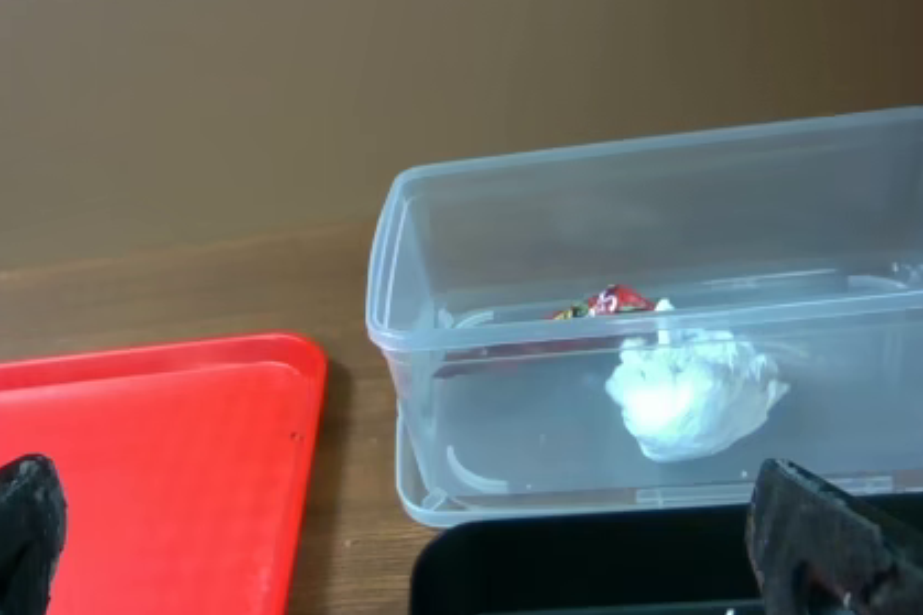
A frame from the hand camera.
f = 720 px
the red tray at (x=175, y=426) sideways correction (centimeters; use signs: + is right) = -14
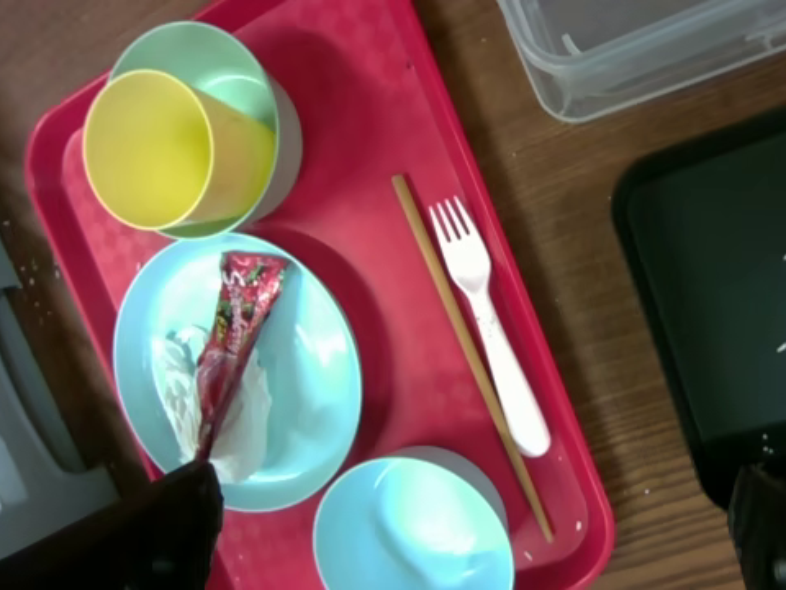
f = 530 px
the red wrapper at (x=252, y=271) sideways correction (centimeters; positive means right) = -14
